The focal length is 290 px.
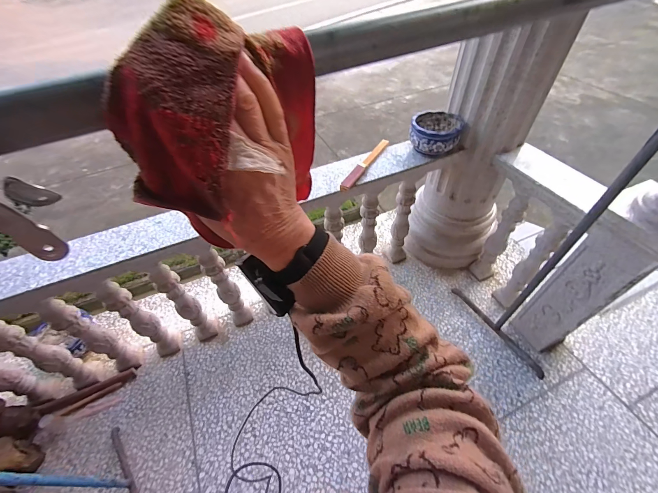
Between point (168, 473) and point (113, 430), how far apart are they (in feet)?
1.122

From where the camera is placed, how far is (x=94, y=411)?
4.412ft

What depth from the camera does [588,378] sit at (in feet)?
4.427

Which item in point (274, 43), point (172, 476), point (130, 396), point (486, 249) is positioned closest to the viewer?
point (274, 43)

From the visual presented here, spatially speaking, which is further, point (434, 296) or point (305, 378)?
point (434, 296)

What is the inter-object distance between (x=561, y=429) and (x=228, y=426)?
1432 mm

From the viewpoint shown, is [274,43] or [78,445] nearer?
[274,43]

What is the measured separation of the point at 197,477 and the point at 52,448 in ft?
2.195

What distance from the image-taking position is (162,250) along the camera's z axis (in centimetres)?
104.1

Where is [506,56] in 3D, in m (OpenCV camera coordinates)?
(0.622, -0.665, 1.021)

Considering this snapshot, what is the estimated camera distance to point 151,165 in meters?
0.183

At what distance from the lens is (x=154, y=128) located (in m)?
0.167

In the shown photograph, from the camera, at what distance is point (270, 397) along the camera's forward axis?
1.371 meters

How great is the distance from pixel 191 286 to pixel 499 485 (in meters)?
1.875

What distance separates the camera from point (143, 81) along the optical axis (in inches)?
6.14

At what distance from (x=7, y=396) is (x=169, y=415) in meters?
0.751

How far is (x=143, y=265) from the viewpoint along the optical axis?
1063 mm

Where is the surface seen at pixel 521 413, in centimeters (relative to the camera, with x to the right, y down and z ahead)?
(83.7, 72.6, 126.6)

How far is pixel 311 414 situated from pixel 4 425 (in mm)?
1263

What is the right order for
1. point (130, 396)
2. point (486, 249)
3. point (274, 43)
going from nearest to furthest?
point (274, 43) < point (130, 396) < point (486, 249)

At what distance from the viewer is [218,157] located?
0.174 m

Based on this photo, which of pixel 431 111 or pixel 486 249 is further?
pixel 486 249

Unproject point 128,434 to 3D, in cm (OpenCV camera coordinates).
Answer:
(-88.8, 83.7, 129.4)
